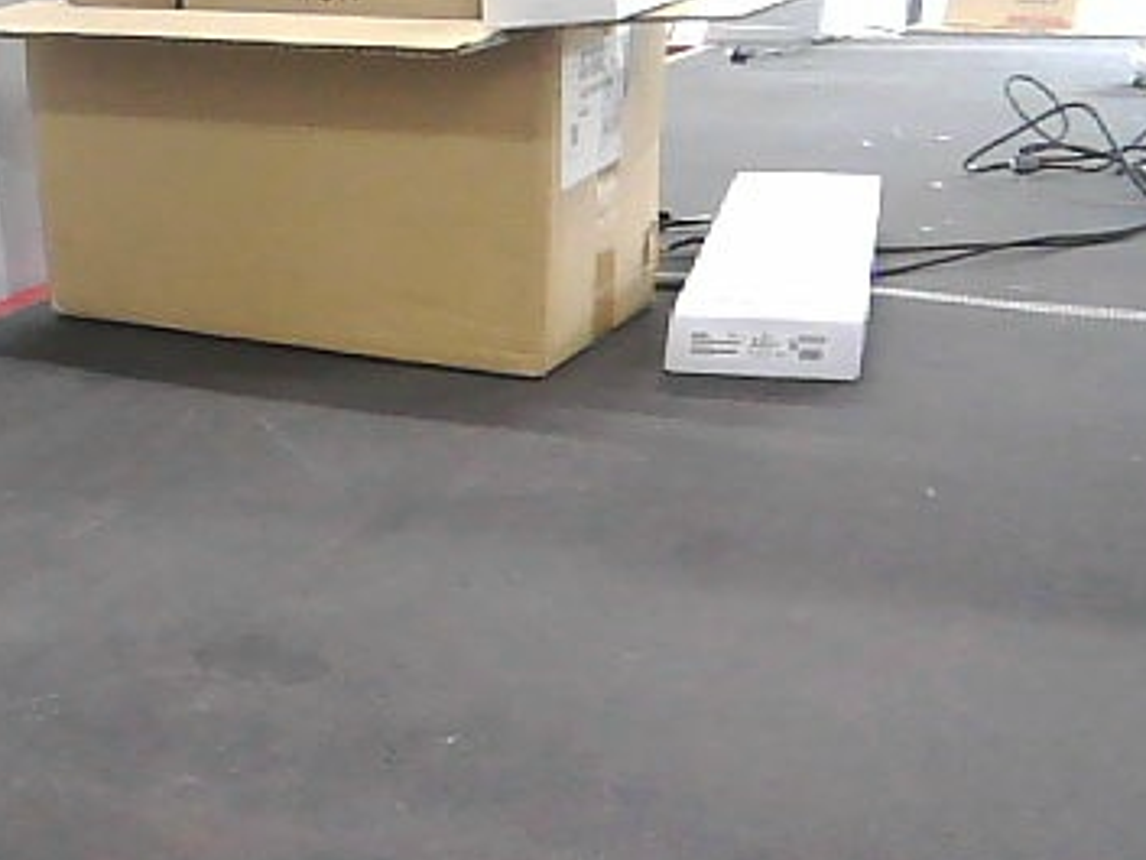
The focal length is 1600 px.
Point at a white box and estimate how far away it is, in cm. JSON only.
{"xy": [774, 300], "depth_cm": 121.2}
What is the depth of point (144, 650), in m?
0.798
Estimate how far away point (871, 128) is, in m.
2.343
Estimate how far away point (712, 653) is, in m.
0.783
